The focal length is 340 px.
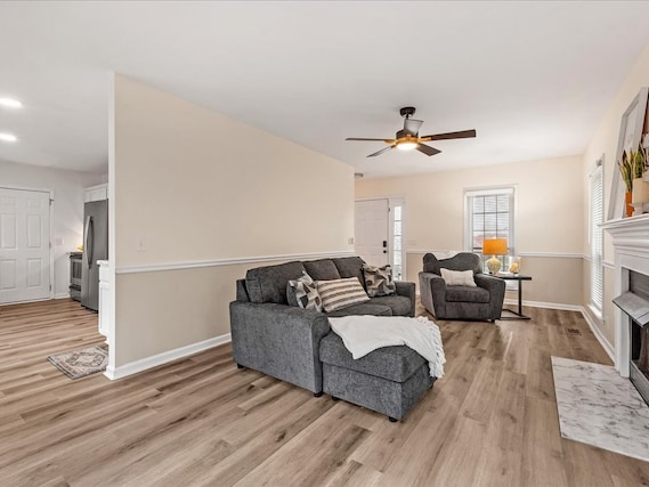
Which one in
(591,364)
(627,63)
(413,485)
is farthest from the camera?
(591,364)

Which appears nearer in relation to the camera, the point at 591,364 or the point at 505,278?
the point at 591,364

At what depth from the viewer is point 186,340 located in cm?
345

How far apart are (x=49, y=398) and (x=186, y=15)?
2.90 metres

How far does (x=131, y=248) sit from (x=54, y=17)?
1.71m

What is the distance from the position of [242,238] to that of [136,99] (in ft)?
5.93

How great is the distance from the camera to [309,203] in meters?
5.31

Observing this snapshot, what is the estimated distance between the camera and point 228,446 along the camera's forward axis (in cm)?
198

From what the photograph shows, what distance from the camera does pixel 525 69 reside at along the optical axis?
2.86 metres

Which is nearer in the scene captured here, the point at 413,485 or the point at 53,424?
the point at 413,485

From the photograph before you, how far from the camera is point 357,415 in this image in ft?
7.66

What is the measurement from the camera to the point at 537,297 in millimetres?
6028

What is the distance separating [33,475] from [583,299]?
22.1 ft

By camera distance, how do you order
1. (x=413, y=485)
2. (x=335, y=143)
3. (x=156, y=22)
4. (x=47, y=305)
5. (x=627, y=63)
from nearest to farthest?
(x=413, y=485), (x=156, y=22), (x=627, y=63), (x=335, y=143), (x=47, y=305)

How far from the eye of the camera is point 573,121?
4.11 metres

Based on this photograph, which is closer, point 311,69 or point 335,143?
point 311,69

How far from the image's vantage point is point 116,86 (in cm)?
285

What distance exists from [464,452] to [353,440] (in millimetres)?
626

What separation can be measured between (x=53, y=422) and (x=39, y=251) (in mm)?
5468

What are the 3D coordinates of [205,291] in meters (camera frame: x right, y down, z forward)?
(-1.29, 0.52, 3.67)

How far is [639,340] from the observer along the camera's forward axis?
290 cm

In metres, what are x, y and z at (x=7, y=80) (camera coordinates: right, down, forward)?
(-2.83, -1.45, 2.93)

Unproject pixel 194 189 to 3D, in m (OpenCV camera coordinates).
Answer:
(-1.37, -0.56, 3.53)
